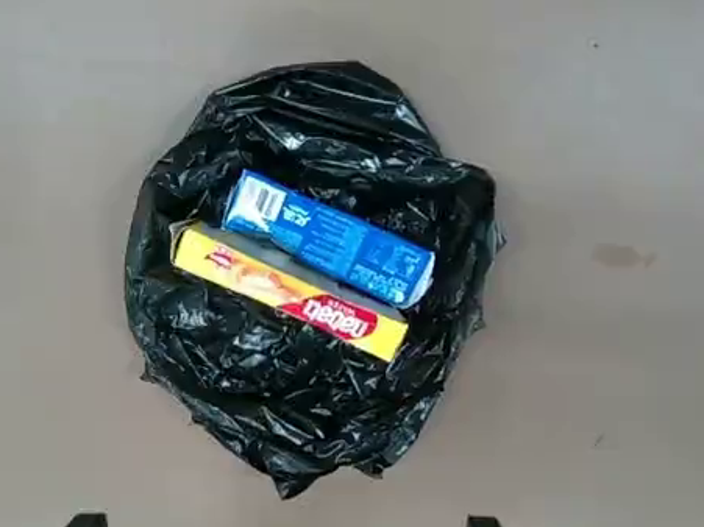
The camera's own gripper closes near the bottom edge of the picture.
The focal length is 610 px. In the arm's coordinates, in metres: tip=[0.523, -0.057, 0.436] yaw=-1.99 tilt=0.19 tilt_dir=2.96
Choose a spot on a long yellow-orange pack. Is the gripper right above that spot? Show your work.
Long yellow-orange pack: pixel (255, 270)
Where the gripper would land: (300, 255)
Gap right in the picture ≈ -0.036 m
Gap up in the picture ≈ -0.006 m
Picture right, in the arm's axes = (cos(yaw), sin(yaw)) = (cos(-1.99), sin(-1.99)) = (-0.407, -0.913)
Picture up, in the arm's axes = (-sin(yaw), cos(yaw)) = (0.913, -0.407)
Move = gap right × picture right + gap up × picture up = -0.036 × (-0.407, -0.913) + (-0.006) × (0.913, -0.407) = (0.009, 0.035) m
Goal = tip + move = (0.523, -0.057) + (0.009, 0.035) = (0.532, -0.022) m
Length of the move = √(0.009² + 0.035²) = 0.036 m
Lined up (within 0.02 m)? 0.036 ≥ 0.02, so no
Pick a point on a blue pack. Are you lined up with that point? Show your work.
Blue pack: pixel (339, 244)
Where the gripper would land: (300, 255)
Gap right in the picture ≈ 0.033 m
Gap up in the picture ≈ 0.008 m
Picture right, in the arm's axes = (cos(yaw), sin(yaw)) = (cos(-1.99), sin(-1.99)) = (-0.407, -0.913)
Picture up, in the arm's axes = (-sin(yaw), cos(yaw)) = (0.913, -0.407)
Move = gap right × picture right + gap up × picture up = 0.033 × (-0.407, -0.913) + 0.008 × (0.913, -0.407) = (-0.006, -0.033) m
Goal = tip + move = (0.523, -0.057) + (-0.006, -0.033) = (0.517, -0.090) m
Length of the move = √((-0.006)² + (-0.033)²) = 0.034 m
Lined up (within 0.02 m)? 0.034 ≥ 0.02, so no
